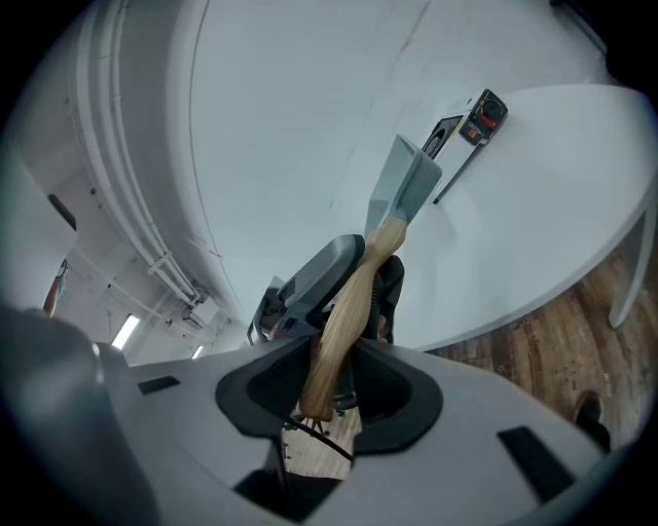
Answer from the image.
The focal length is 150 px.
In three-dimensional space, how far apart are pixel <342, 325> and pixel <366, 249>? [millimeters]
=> The Euclidean distance from pixel <342, 325> to pixel <366, 249> measures 57 millimeters.
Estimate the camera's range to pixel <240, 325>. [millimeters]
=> Relative to the camera, pixel <240, 325> sits at a depth of 4126 millimeters.
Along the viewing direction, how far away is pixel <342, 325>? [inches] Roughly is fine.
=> Along the camera's viewing axis, pixel <342, 325> is 4 inches out.
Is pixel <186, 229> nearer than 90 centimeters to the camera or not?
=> nope
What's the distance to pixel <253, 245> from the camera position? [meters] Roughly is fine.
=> From where the picture was taken, pixel <253, 245> is about 1.24 meters away.
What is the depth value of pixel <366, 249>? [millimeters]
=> Relative to the camera, pixel <366, 249> sits at a depth of 114 millimeters.
